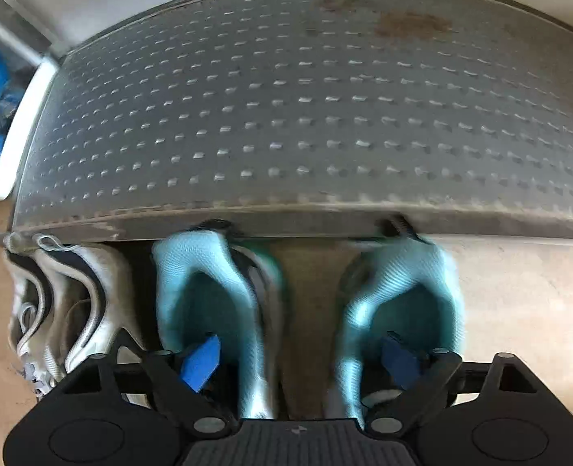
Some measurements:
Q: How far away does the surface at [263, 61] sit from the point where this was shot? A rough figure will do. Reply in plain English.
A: The estimated depth of the surface at [263, 61] from the camera is 264 millimeters.
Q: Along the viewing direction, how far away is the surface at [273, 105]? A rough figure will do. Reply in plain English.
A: The camera sees the surface at [273, 105] at a depth of 248 millimeters.
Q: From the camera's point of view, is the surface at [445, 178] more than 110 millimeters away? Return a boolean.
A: true
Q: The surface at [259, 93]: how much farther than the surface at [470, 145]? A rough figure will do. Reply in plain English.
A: From the viewpoint, the surface at [259, 93] is farther than the surface at [470, 145] by approximately 38 millimeters.
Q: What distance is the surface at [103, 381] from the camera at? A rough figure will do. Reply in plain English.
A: Seen from the camera, the surface at [103, 381] lies at a depth of 65 millimeters.
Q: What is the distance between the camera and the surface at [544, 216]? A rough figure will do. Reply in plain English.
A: From where the picture was taken, the surface at [544, 216] is about 191 millimeters away.
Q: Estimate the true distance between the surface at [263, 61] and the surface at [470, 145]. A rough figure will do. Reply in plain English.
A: A straight line from the surface at [263, 61] to the surface at [470, 145] would be 203 millimeters long.
